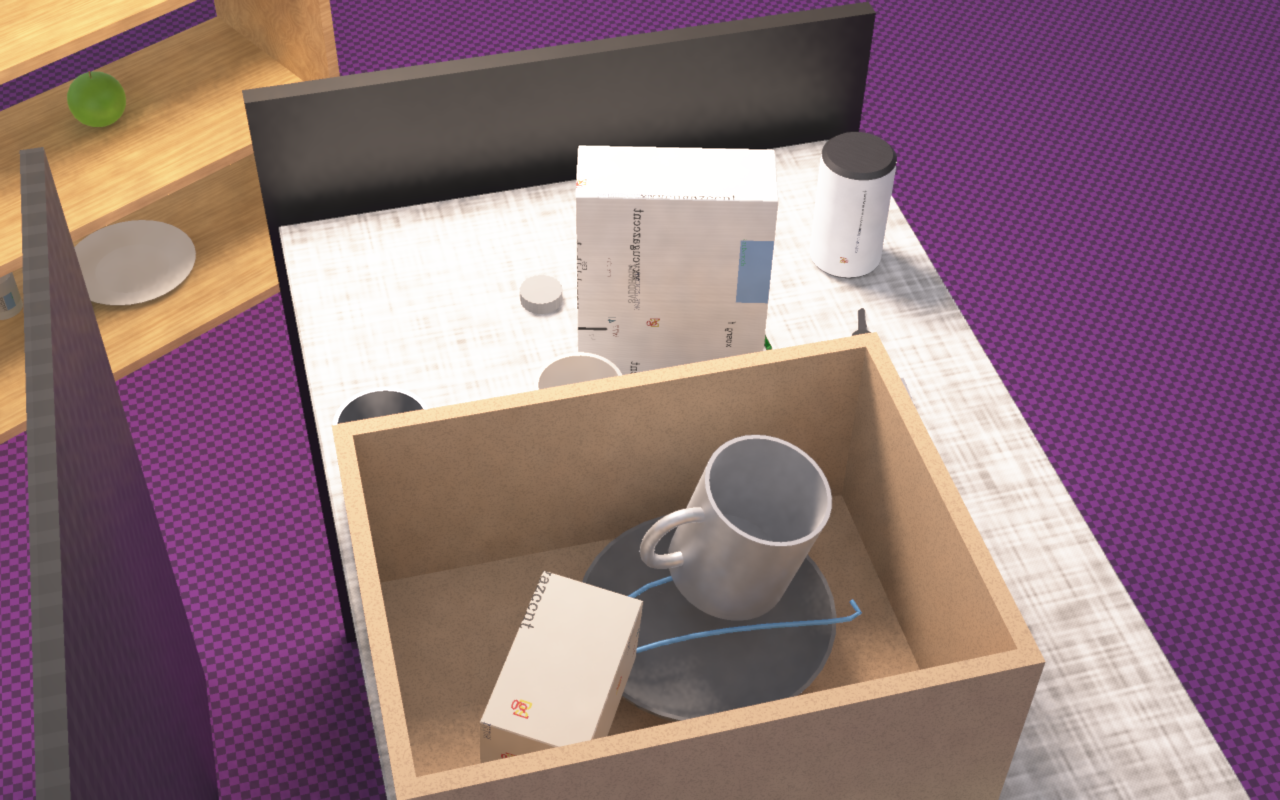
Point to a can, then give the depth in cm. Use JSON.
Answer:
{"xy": [852, 204], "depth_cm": 143.3}

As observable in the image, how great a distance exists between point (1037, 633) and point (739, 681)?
23.2cm

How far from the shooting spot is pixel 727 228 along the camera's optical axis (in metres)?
1.25

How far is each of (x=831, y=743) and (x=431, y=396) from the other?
0.52 m

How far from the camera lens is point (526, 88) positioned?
4.994 ft

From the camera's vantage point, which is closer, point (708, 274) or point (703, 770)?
point (703, 770)

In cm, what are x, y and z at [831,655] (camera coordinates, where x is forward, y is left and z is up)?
(120.9, -14.1, -18.8)

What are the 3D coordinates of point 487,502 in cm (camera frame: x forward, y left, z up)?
(121.3, 11.3, -7.6)

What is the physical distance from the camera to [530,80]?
1517 mm

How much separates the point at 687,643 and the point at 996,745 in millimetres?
246

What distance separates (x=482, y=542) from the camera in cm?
124.5

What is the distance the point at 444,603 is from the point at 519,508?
9.2 centimetres

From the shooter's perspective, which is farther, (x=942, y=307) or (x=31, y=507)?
(x=942, y=307)

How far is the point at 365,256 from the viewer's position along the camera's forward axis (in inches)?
59.45

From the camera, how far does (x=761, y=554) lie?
3.593ft

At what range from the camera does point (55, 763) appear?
1.00m

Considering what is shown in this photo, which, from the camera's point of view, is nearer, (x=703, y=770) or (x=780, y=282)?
(x=703, y=770)

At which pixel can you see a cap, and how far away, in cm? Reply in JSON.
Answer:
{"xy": [541, 294], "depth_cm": 146.0}

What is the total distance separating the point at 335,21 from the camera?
9.801ft
